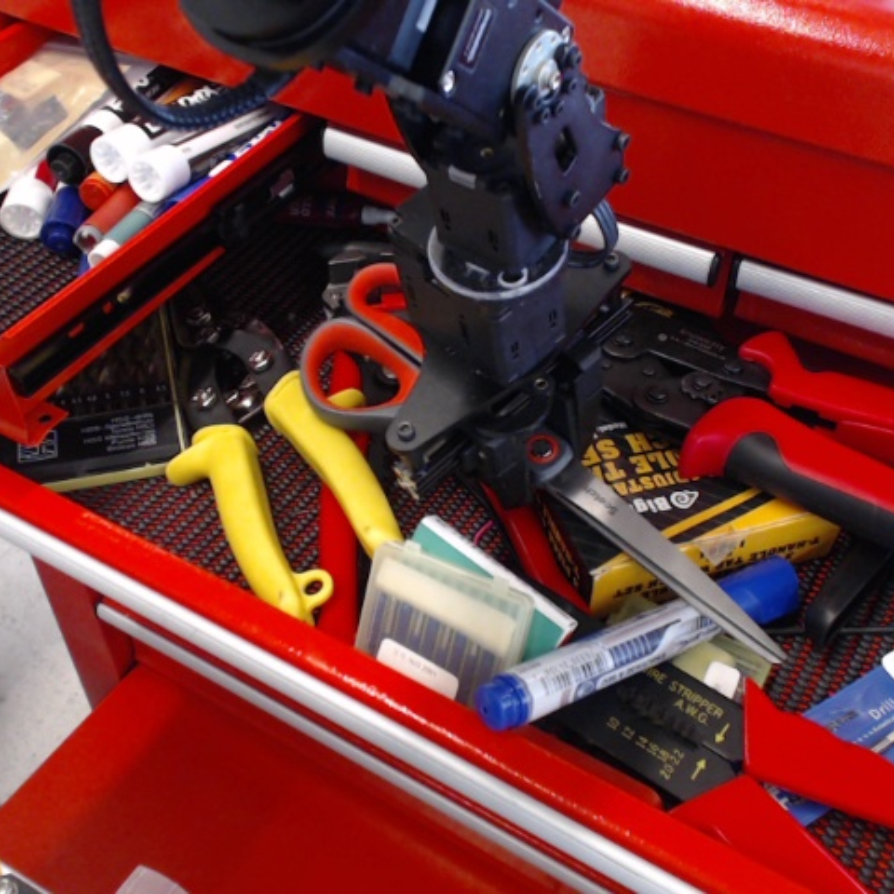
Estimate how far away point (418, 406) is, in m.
0.343
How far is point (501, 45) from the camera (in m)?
0.238
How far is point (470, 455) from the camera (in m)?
0.360
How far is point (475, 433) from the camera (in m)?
0.352
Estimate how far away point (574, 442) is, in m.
0.400
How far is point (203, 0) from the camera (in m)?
0.192
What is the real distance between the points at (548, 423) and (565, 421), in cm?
1.3
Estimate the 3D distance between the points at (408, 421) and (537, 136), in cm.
10.8
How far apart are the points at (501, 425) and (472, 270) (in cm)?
6.3
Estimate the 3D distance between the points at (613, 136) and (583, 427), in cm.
12.1
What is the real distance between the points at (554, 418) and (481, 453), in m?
0.057
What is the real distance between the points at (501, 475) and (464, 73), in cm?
15.9
